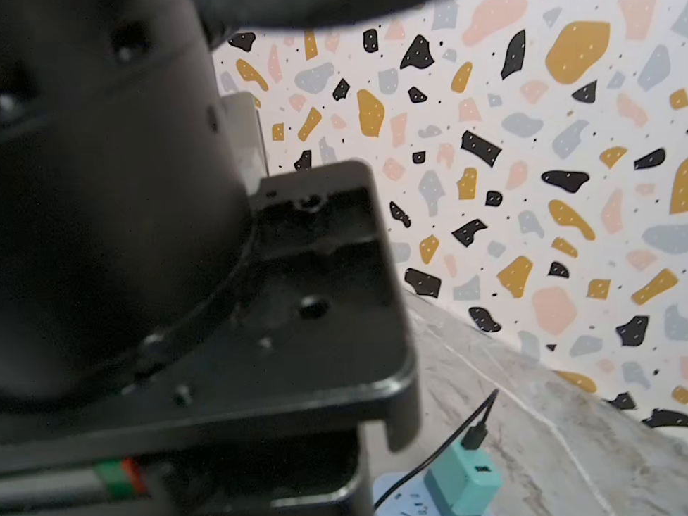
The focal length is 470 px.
From this vantage point, how far off is the point at (x=548, y=196)?
A: 1281 millimeters
B: 637 millimeters
-> B: 637 millimeters
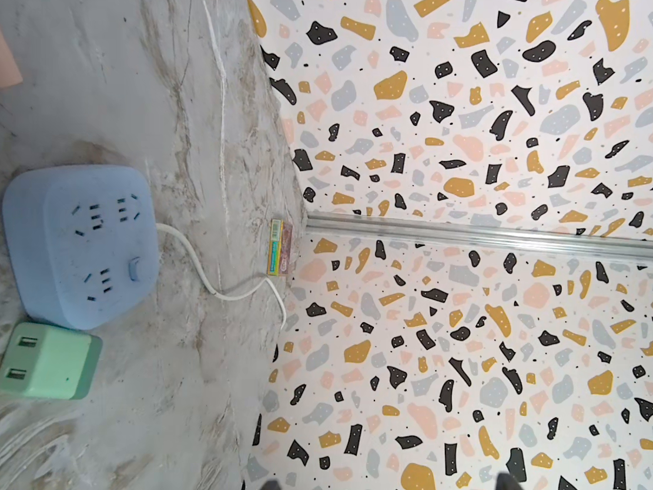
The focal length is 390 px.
From this vantage point, how far off is the point at (x=368, y=29)?
A: 1084 millimeters
B: 583 millimeters
C: 168 millimeters
D: 313 millimeters
-> B: 583 millimeters
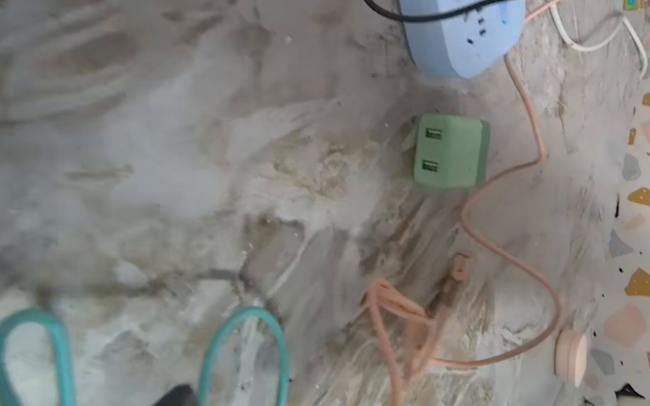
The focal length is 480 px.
From this vantage point, how far off is the point at (x=616, y=325)?
A: 660 millimeters
B: 347 millimeters
-> A: 660 millimeters
